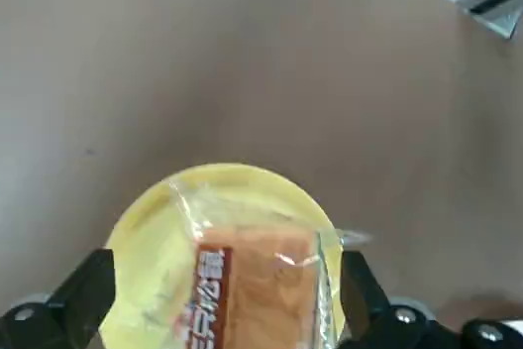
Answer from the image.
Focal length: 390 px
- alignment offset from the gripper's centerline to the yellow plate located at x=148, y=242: Left 2.8 in, down 2.0 in.
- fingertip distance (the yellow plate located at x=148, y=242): 6.2 in.
